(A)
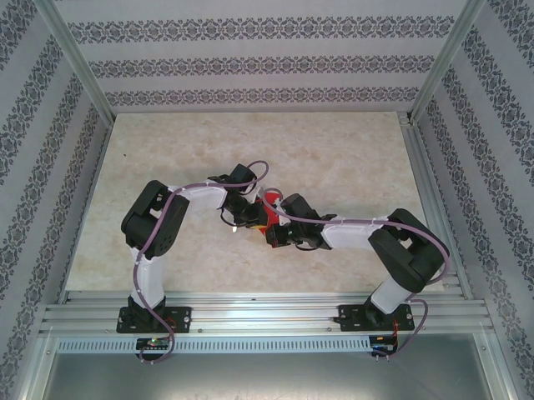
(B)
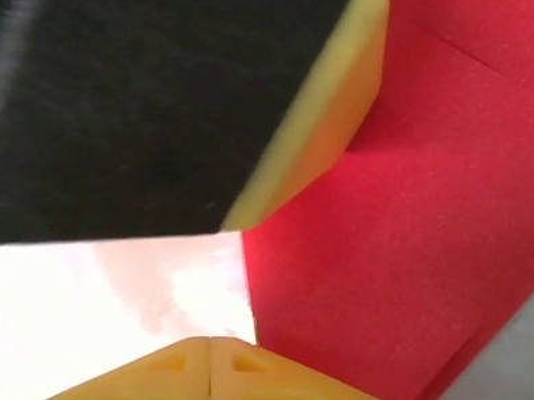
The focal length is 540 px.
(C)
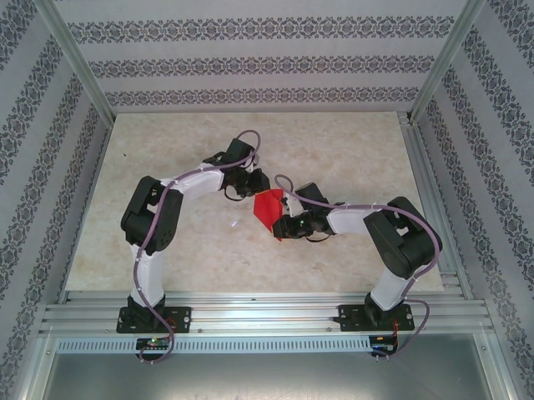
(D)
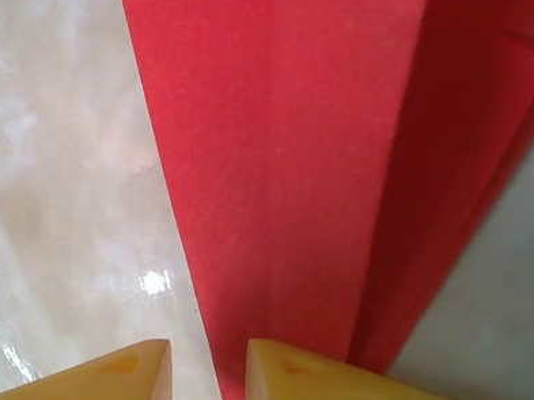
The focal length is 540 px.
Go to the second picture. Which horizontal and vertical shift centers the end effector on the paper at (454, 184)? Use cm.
4.0 to the right and 3.1 up
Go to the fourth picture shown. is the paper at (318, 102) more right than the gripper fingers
Yep
